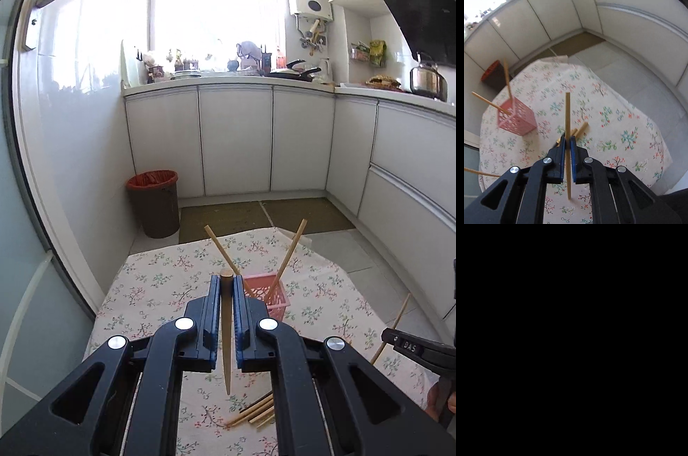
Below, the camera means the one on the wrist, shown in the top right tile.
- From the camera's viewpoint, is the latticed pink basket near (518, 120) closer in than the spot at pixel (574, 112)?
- Yes.
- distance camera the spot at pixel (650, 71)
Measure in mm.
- 575 mm.
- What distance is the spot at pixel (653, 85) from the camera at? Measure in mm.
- 527 mm.
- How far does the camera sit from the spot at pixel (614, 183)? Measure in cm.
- 6.1 cm.
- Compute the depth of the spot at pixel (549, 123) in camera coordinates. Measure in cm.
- 29.7 cm.
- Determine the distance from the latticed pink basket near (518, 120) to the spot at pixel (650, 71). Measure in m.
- 0.813 m.
